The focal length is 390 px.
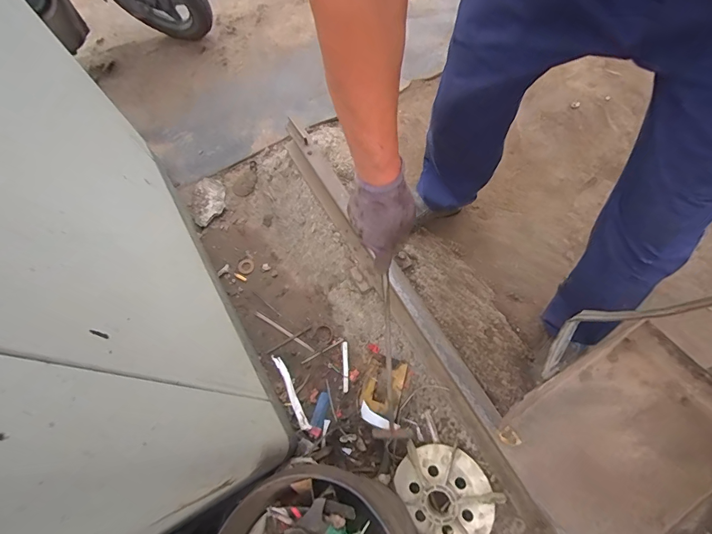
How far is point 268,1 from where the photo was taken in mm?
1442

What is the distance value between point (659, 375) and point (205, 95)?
1.436 metres

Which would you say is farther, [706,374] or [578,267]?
[578,267]

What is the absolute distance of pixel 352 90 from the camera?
37.5 centimetres

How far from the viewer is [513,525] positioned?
778mm

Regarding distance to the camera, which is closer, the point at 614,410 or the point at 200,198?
the point at 614,410

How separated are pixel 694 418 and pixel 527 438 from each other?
10.54 inches

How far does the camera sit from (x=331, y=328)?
1.006 meters

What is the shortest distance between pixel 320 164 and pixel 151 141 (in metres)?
0.612

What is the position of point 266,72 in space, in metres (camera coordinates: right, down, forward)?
(-0.304, -0.663, 1.325)

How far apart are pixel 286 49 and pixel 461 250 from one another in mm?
925

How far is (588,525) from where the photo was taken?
0.577 metres

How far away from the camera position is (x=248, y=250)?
1107 mm

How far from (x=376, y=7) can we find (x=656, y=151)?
443 millimetres

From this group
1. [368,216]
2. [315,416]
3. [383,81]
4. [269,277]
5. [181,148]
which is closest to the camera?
[383,81]

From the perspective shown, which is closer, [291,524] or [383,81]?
[383,81]

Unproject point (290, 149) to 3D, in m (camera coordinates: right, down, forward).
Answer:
(-0.181, -0.327, 1.080)

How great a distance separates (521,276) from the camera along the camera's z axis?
1.059m

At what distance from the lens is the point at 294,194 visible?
1096 millimetres

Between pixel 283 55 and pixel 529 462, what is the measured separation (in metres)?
1.369

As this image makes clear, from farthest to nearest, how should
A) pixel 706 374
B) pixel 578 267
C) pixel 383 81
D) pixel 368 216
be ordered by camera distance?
pixel 578 267 > pixel 706 374 > pixel 368 216 > pixel 383 81

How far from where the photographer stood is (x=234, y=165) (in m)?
1.203

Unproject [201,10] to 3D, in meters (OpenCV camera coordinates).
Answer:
(-0.493, -0.817, 1.240)
